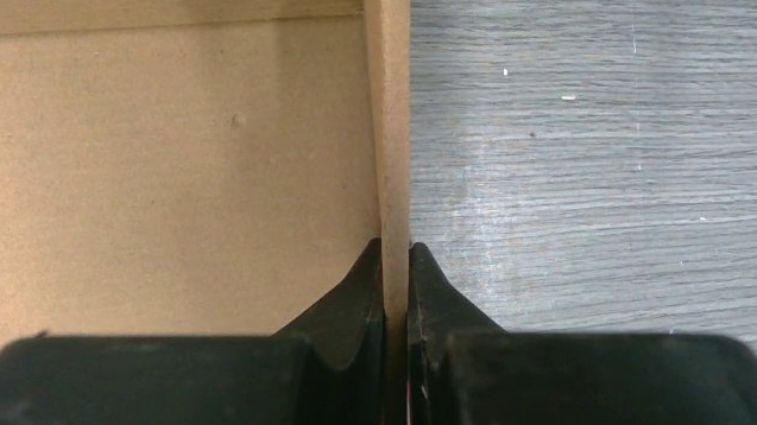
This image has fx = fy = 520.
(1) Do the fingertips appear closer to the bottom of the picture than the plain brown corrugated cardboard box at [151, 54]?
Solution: yes
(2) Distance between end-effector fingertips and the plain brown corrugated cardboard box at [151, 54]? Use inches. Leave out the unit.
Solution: 3.3
